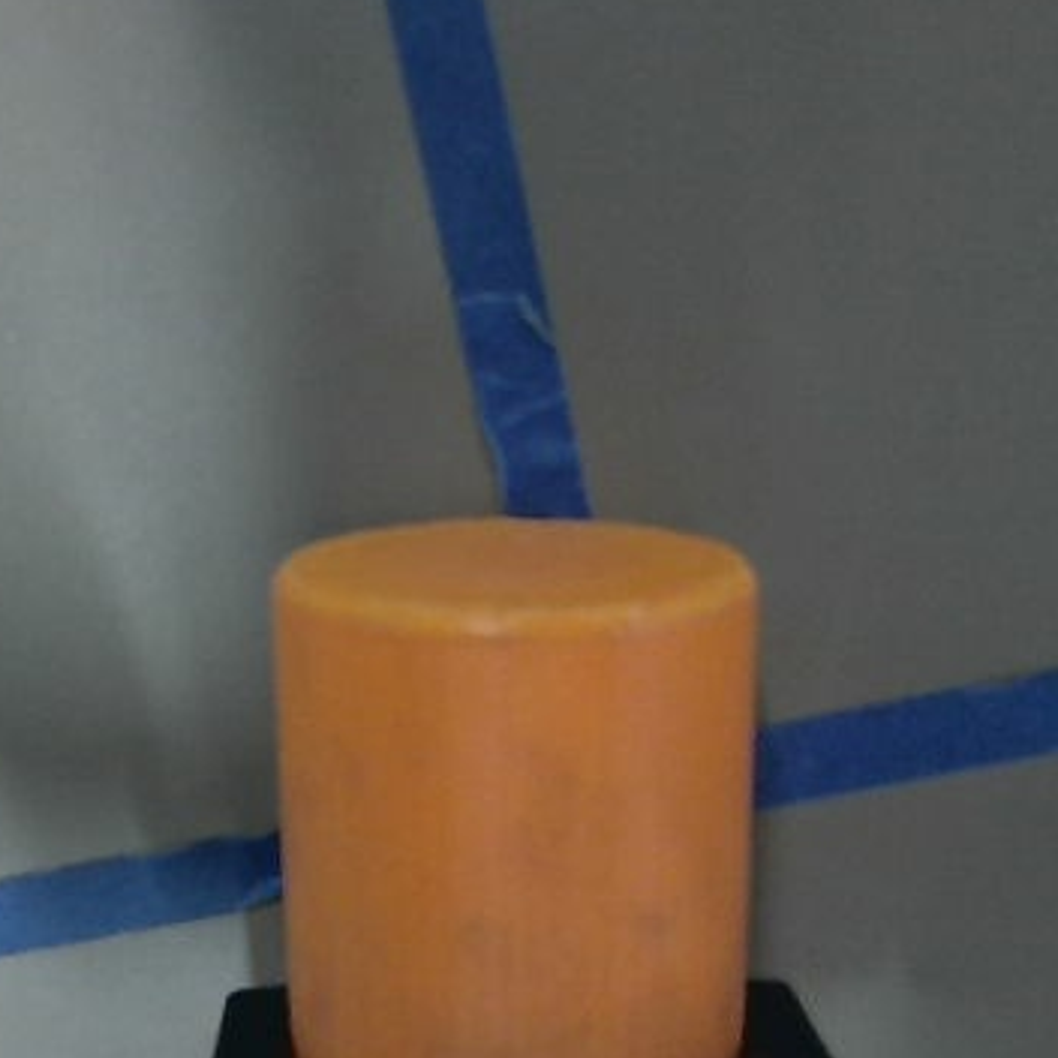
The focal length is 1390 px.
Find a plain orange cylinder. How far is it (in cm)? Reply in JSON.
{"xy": [518, 695], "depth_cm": 12.2}
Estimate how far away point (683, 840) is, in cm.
12.9
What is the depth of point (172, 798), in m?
0.17
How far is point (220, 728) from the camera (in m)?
0.17
